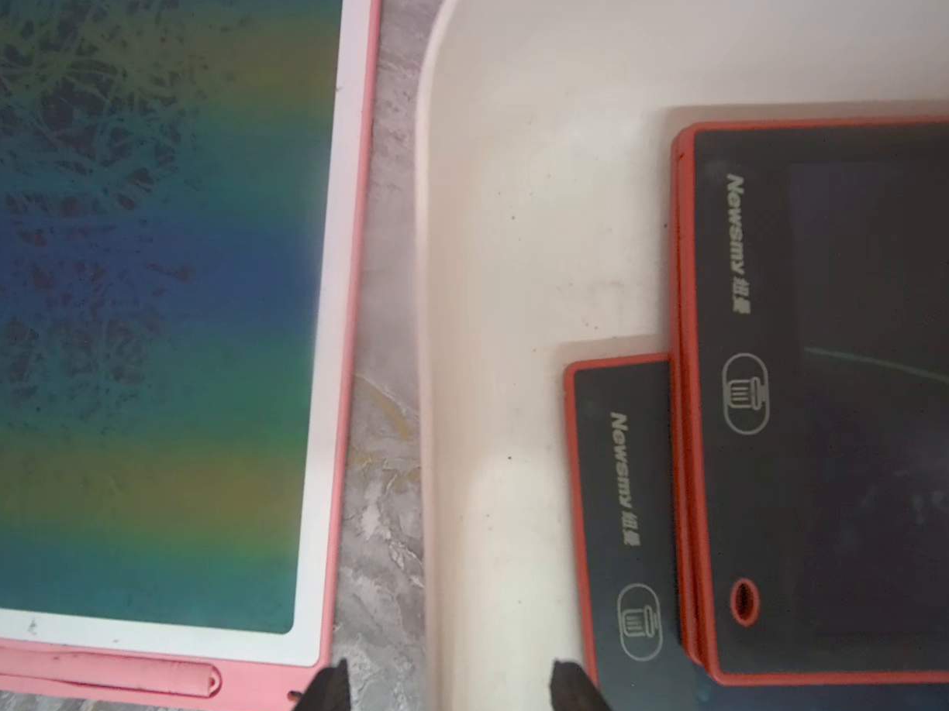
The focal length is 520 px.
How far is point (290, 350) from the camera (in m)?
0.164
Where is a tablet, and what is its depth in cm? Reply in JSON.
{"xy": [940, 329], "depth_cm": 14.3}
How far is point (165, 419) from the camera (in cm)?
16.4
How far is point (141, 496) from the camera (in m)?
0.164
